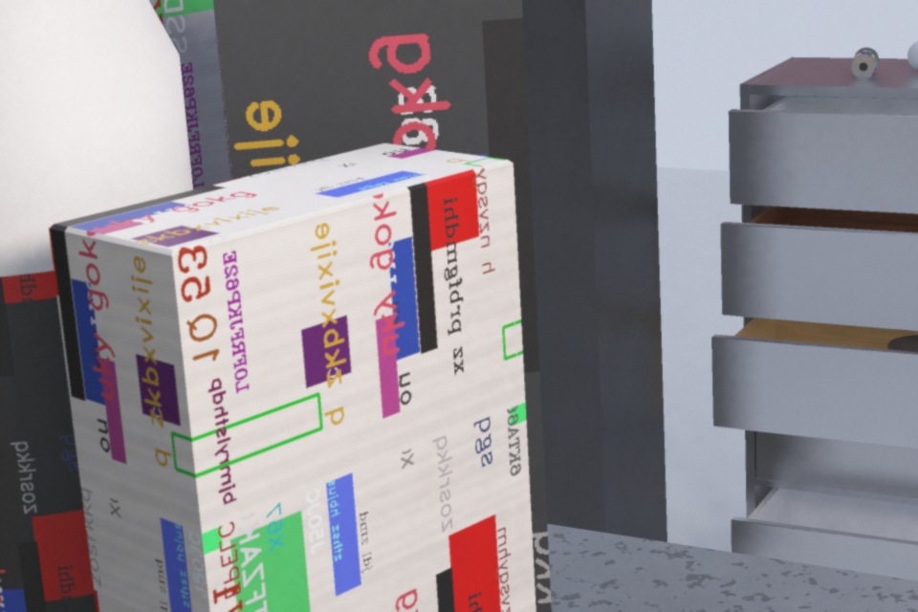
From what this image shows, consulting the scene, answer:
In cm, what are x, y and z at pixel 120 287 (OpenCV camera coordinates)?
(-6.1, -0.3, 32.4)

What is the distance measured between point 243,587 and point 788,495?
2.356 meters

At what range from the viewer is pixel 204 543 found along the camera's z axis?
0.326 meters

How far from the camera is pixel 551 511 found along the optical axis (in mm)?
2182

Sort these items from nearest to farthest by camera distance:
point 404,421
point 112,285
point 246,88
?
point 112,285 → point 404,421 → point 246,88

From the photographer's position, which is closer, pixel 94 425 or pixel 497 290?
pixel 94 425

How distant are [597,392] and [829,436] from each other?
13.56 inches

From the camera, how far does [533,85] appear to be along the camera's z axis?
2.035 m

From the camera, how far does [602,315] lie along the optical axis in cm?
209.1

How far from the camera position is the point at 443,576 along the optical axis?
1.227 feet

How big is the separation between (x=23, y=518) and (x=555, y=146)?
5.575 feet

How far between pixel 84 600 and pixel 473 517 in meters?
0.084

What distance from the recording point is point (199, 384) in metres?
0.319

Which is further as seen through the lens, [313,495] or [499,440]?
[499,440]

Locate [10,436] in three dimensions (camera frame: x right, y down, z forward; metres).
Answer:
(-0.092, 0.027, 0.366)

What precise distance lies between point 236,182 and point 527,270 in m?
0.094

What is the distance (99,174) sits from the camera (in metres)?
0.360

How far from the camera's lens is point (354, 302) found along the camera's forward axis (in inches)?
13.52

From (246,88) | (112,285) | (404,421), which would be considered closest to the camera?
(112,285)

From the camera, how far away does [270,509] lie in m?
0.336

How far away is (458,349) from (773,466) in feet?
7.159

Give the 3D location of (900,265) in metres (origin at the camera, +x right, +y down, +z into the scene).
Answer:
(0.541, -0.050, 2.194)
